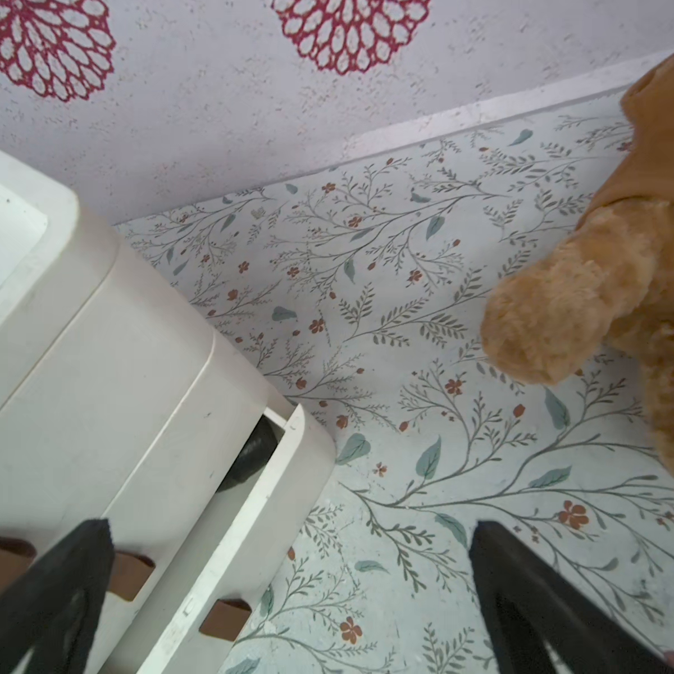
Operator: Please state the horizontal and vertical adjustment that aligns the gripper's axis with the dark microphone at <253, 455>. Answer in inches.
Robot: Left 1.2 inches, down 4.4 inches.
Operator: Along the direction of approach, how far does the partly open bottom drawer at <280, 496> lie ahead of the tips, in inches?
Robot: 4.7 inches.
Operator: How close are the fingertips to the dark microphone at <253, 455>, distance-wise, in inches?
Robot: 7.4 inches.
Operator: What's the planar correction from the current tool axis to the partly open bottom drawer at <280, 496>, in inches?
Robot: Left 0.3 inches, down 4.8 inches.
